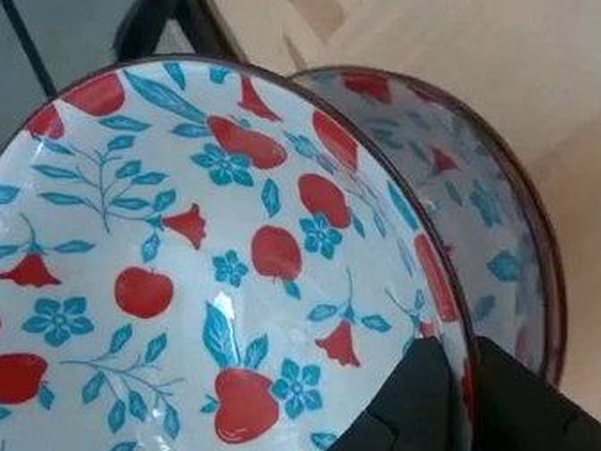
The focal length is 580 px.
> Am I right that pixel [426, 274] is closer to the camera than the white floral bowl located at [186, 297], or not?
yes
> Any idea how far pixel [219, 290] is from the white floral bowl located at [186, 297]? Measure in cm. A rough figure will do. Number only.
1
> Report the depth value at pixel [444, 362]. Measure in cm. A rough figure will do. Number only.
9
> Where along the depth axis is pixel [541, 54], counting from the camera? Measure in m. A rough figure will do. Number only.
0.17
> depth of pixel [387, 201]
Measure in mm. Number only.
91
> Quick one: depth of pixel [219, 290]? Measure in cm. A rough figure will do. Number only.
16
